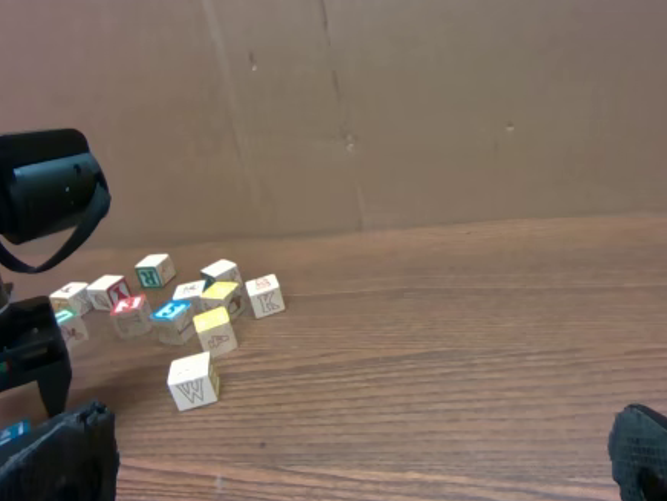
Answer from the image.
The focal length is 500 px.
Find the depth of point (280, 319). Answer: 49.7 cm
Find the depth of point (6, 221). Answer: 31.2 cm
Find the depth of point (289, 209). Answer: 68.0 cm
